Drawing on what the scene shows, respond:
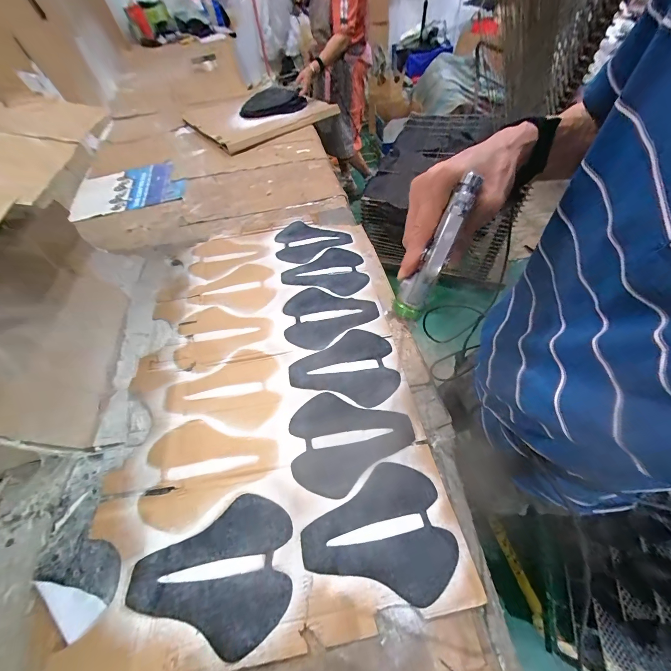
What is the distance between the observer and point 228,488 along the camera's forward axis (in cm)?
52.1

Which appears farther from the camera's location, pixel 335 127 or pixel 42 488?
pixel 335 127

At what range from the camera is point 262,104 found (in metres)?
1.745

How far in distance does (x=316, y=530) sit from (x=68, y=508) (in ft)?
1.470

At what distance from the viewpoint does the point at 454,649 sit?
0.400 m

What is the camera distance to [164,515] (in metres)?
0.494

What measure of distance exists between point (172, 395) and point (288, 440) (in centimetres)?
27.7

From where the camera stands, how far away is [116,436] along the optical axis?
57.4cm

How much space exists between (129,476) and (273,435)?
0.880 feet

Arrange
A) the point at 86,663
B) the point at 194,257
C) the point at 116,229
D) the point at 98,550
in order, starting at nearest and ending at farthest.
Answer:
the point at 86,663
the point at 98,550
the point at 194,257
the point at 116,229

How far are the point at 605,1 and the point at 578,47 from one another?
0.092 m

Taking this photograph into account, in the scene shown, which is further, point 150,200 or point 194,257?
point 150,200

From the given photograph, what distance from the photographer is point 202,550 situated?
1.520ft

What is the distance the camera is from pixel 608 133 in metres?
0.254

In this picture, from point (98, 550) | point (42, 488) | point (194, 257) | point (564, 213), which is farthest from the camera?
point (194, 257)

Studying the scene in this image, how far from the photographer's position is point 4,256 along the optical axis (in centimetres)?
59.5

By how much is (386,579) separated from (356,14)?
8.018ft

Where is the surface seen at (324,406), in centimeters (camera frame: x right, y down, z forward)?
(-2.4, 15.1, 60.3)

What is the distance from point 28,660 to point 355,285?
0.878 m

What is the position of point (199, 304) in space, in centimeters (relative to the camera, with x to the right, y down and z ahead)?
(-37.6, -8.7, 78.7)

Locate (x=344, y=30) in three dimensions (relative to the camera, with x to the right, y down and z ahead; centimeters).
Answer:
(5.2, -175.3, 163.5)

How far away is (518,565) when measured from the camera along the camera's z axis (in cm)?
102.1
